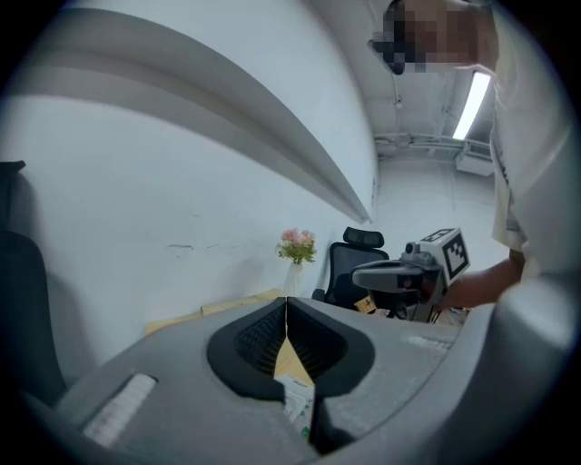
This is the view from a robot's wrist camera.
Operator: How far apart are the spot at (328,164) and the spot at (230,163) in real space, point to point?
Robot: ~57.2 cm
Operator: distance the spot at (357,117) and the spot at (209,291)
Robot: ~185.9 cm
Operator: Distance of the spot at (414,221) relative to the spot at (337,200)?
Robot: ~263.2 cm
Operator: Distance of the spot at (230,163) from the lens?
Robot: ~43.0 cm
Operator: Give me the depth of the spot at (414,221).
Robot: ~244.7 cm
Operator: How much further from the camera does the spot at (357,117) appear to be than the spot at (209,291)?
Robot: ~67.4 cm
Operator: What depth does the camera see the spot at (328,164) at?
Robot: ~75.9 cm
